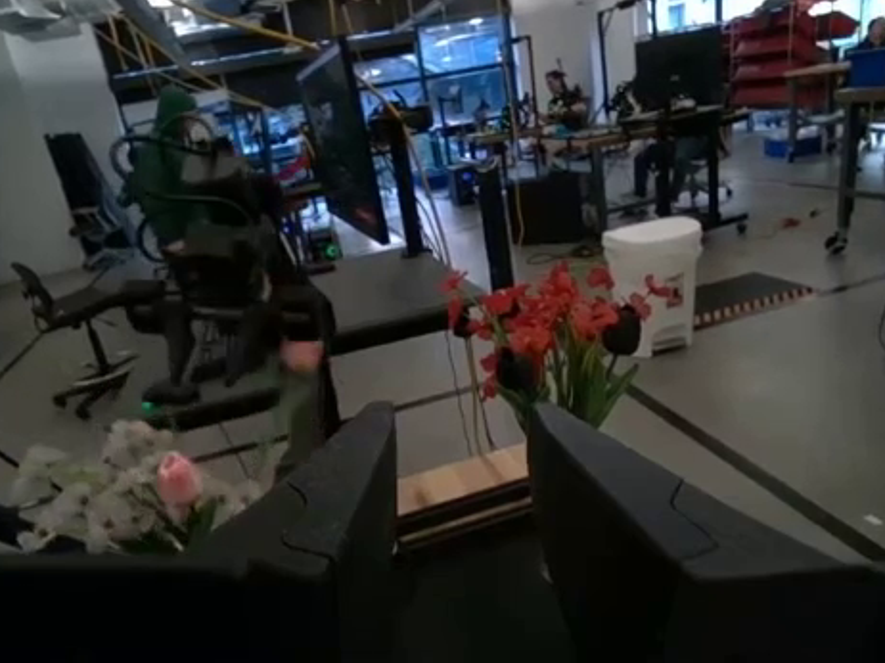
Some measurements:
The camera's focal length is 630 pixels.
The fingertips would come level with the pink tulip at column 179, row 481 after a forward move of 30 cm.
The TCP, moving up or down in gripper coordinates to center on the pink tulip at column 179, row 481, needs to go 22 cm down.
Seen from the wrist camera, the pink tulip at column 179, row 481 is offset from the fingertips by 18 cm to the left.
